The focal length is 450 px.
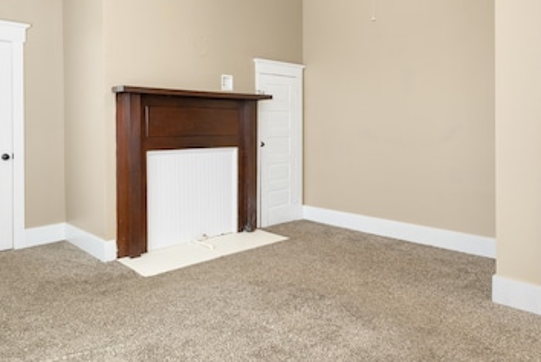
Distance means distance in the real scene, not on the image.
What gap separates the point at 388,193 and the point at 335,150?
85cm

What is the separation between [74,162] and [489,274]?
387 cm

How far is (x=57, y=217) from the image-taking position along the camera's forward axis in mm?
4642

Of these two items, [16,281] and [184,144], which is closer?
[16,281]

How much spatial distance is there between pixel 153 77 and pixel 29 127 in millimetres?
1353

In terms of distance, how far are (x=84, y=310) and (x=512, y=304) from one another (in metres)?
2.74

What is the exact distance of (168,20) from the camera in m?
4.21

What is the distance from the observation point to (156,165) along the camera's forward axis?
4.25 meters

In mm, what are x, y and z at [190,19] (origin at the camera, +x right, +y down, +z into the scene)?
(-812, -1647, 4377)

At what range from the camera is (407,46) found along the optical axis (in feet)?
14.7

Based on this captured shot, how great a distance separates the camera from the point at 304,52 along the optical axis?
218 inches

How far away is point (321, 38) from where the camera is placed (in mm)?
5312

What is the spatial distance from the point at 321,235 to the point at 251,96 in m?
1.66

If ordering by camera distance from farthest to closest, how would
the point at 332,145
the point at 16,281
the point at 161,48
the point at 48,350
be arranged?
1. the point at 332,145
2. the point at 161,48
3. the point at 16,281
4. the point at 48,350

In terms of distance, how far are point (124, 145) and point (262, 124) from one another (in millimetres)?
1734

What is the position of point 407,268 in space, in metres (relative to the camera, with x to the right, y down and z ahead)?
(1.13, 0.70, 3.80)

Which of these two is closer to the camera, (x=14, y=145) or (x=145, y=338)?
(x=145, y=338)

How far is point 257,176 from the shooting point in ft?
16.7

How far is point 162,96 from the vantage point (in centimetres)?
414

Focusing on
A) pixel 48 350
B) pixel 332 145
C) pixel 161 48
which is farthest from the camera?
pixel 332 145

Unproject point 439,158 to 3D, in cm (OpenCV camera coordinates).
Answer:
(165, -24, 438)

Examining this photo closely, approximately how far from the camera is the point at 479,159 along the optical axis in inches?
162
